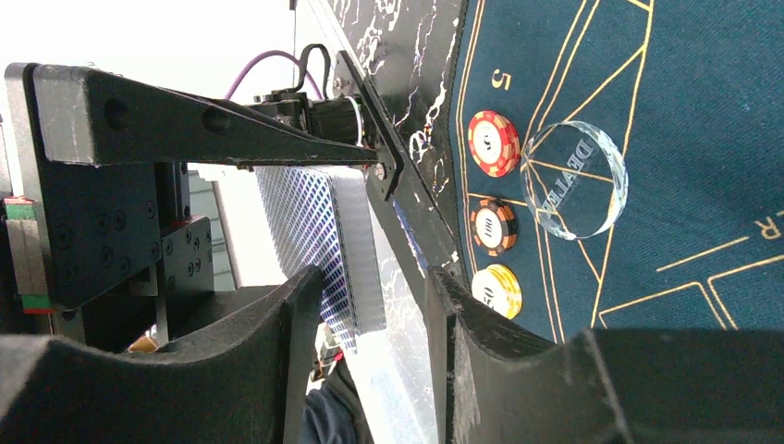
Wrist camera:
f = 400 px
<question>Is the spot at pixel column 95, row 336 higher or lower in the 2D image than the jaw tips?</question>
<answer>lower</answer>
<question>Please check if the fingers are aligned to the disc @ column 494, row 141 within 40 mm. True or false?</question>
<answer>false</answer>
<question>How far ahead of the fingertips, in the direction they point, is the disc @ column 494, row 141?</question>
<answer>roughly 123 mm</answer>
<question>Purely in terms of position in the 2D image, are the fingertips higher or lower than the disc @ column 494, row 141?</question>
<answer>lower</answer>
